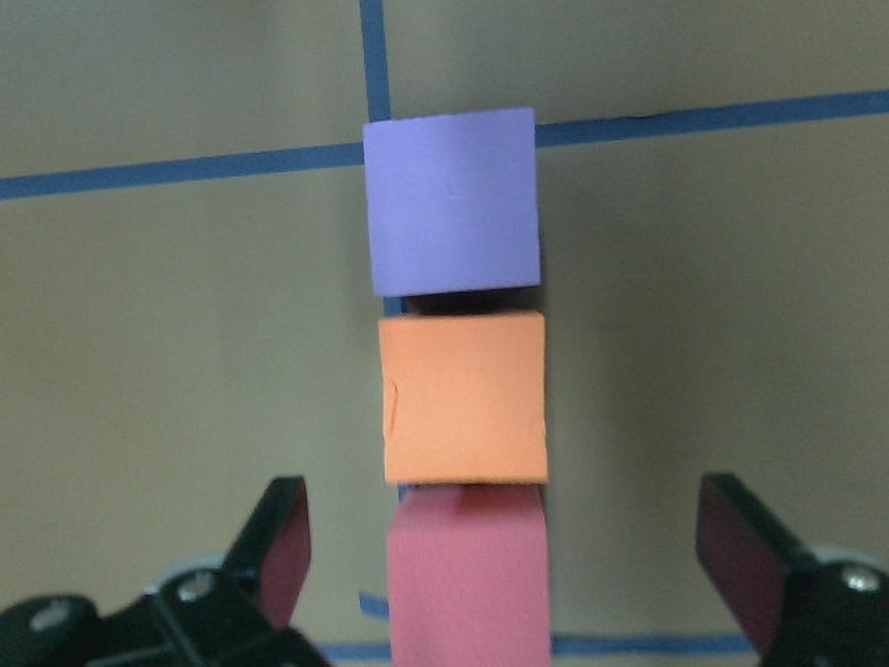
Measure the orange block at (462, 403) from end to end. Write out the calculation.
Actual span ~ 5.4 cm
Edges: (461, 315), (464, 481)
Apparent span = sqrt((464 - 461)**2 + (481 - 315)**2) = 166 px
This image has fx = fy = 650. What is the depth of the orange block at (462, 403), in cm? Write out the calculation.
Depth = focal length * actual span / apparent span = 650 * 5.4 / 166 = 21.1 cm
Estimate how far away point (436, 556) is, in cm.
21.8
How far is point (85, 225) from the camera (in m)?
0.268
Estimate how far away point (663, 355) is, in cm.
25.5
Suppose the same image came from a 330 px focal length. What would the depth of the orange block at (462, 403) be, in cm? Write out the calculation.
Depth = focal length * actual span / apparent span = 330 * 5.4 / 166 = 10.7 cm
